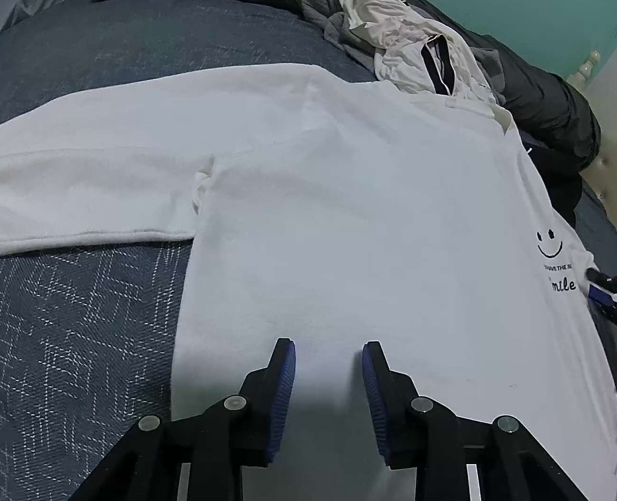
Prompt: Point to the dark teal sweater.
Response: not found

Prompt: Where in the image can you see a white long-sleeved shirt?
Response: [350, 213]

